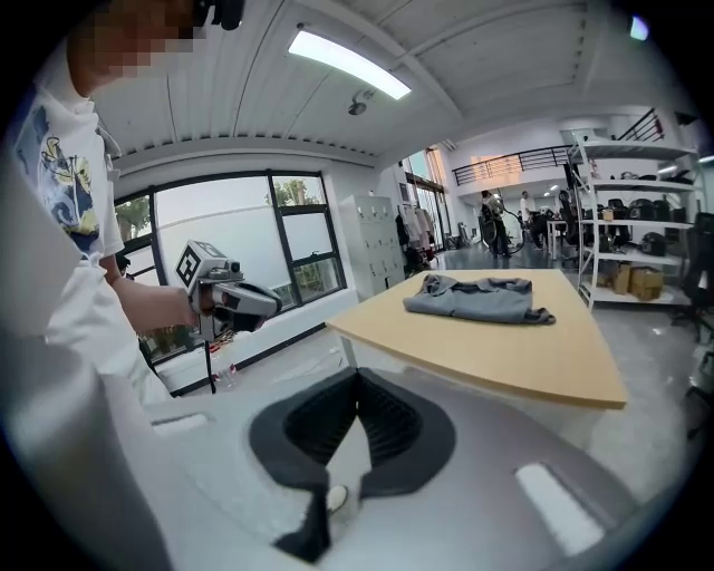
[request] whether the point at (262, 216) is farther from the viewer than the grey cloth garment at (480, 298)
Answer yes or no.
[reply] Yes.
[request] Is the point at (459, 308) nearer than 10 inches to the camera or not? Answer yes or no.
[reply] No.
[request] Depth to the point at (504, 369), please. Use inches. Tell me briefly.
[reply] In this image, the depth of the point at (504, 369) is roughly 10.9 inches.
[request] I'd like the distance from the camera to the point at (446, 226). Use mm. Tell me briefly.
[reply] The z-distance from the camera to the point at (446, 226) is 6095 millimetres.
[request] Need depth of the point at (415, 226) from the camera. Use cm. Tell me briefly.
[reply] In this image, the depth of the point at (415, 226) is roughly 344.2 centimetres.
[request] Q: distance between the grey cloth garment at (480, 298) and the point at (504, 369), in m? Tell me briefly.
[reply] The distance from the grey cloth garment at (480, 298) to the point at (504, 369) is 0.385 metres.
